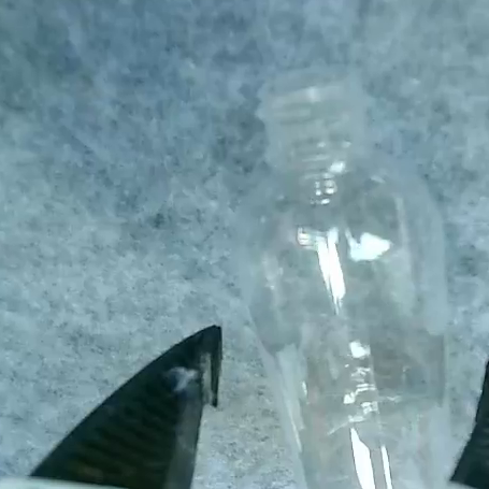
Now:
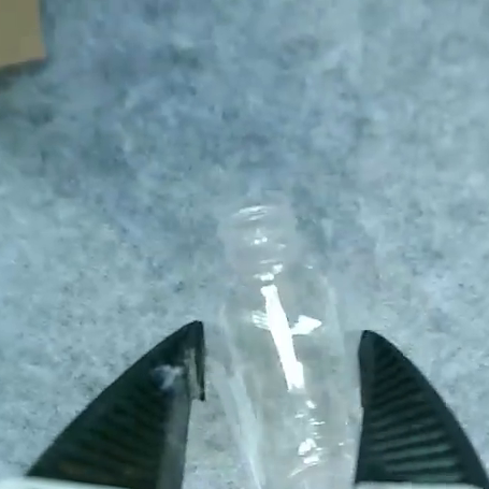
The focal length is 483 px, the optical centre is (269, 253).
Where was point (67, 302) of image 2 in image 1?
[36, 240]
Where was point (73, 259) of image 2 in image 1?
[37, 189]
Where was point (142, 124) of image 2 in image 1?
[95, 9]
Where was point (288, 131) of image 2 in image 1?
[278, 8]
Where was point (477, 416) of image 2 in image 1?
out of view
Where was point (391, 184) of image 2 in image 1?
[417, 78]
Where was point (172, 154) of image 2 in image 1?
[135, 48]
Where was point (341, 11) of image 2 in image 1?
out of view
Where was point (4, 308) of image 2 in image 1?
out of view
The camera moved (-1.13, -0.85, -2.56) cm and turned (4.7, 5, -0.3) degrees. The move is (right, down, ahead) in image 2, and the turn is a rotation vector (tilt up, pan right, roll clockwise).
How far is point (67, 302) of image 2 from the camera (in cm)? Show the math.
Match in image 1: (36, 240)
Lens distortion: small
Without the rotation = (36, 240) rotated by (-4.7, -5, 0.3) degrees = (-19, 279)
Shift in x = -19 - 67 = -86 px
Pixels from centre = -19 - 269 = -288 px
Depth = (focal length * move right - pixels from centre * move ahead) / shift = (483 * (-1.13) - (-288) * (-2.56)) / (-86) = (-545.79 - 737.28) / (-86) = -1283.07 / (-86) = 14.9 cm
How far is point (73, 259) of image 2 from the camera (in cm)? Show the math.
Match in image 1: (37, 189)
Lens distortion: small
Without the rotation = (37, 189) rotated by (-4.7, -5, 0.3) degrees = (-15, 226)
Shift in x = -15 - 73 = -88 px
Pixels from centre = -15 - 269 = -284 px
Depth = (focal length * move right - pixels from centre * move ahead) / shift = (483 * (-1.13) - (-284) * (-2.56)) / (-88) = (-545.79 - 727.04) / (-88) = -1272.83 / (-88) = 14.5 cm
